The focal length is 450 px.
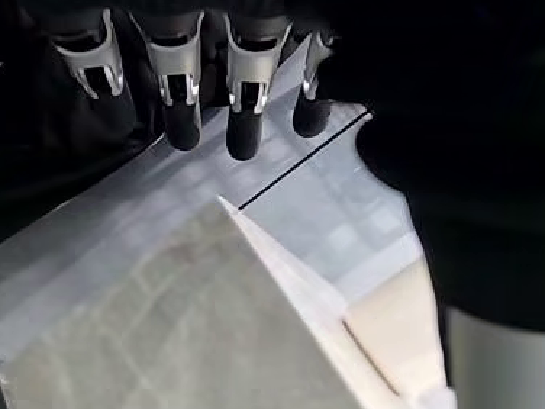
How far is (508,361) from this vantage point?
0.073m

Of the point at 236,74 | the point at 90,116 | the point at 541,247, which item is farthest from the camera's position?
the point at 90,116

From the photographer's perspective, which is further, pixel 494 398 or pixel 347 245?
pixel 347 245

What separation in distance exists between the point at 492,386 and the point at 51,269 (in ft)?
2.766

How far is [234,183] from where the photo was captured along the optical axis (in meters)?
0.764

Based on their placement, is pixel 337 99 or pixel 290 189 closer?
pixel 337 99

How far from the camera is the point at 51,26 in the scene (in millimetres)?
98

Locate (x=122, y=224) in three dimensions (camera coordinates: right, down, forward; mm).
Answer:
(-270, 36, 786)

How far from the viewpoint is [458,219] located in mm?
65

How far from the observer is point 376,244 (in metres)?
0.688

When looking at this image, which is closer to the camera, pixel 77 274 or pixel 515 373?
pixel 515 373

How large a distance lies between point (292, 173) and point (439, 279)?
26.61 inches

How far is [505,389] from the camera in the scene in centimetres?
7.7

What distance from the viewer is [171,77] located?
6.04 inches

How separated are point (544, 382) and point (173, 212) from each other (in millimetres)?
731

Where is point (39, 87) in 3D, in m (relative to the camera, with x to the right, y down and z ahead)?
(-0.287, -0.144, 0.532)

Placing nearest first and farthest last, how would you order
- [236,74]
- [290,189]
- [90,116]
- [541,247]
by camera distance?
[541,247] → [236,74] → [90,116] → [290,189]

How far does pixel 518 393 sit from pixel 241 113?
0.130 meters

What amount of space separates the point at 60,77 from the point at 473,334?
0.566m

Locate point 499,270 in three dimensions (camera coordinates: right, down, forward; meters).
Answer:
(0.030, 0.009, 0.065)

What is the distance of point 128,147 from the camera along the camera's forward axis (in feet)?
1.995

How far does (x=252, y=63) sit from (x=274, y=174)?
0.606 metres

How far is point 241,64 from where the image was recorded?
5.86 inches
